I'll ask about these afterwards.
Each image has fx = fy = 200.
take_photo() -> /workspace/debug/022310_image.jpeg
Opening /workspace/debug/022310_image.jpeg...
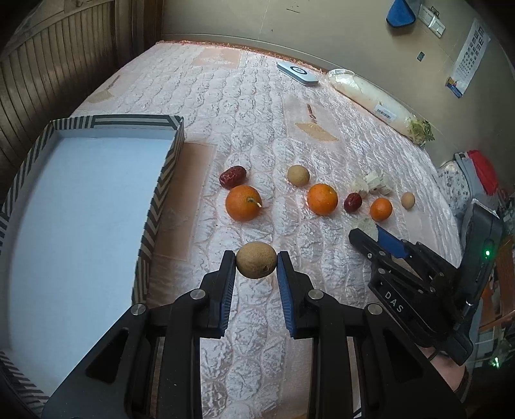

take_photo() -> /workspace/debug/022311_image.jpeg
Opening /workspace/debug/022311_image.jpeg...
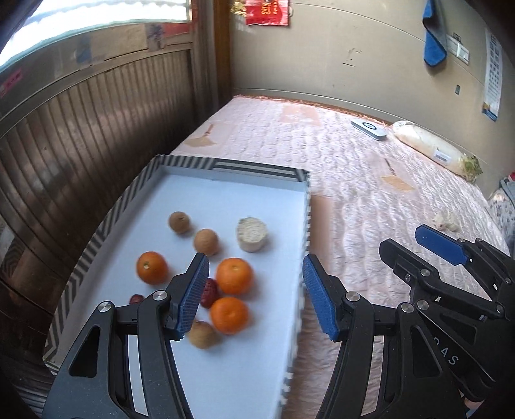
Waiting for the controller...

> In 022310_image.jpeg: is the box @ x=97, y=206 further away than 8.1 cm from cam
yep
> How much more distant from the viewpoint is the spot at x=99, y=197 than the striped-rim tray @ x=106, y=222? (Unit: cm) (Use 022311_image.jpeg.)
roughly 11.1 cm
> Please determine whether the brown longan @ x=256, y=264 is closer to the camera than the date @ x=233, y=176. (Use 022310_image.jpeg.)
yep
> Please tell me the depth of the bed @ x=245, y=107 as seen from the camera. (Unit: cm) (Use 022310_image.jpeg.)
roughly 27.4 cm
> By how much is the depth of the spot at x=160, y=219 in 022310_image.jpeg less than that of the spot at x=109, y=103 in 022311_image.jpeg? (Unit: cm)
9.2 cm
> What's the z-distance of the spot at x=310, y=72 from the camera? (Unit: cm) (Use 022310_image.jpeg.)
roughly 42.2 cm
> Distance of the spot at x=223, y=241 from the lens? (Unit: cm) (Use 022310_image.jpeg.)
roughly 17.5 cm
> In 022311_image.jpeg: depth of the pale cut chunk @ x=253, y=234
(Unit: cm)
roughly 19.7 cm
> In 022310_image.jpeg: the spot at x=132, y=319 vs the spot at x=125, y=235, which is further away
the spot at x=125, y=235
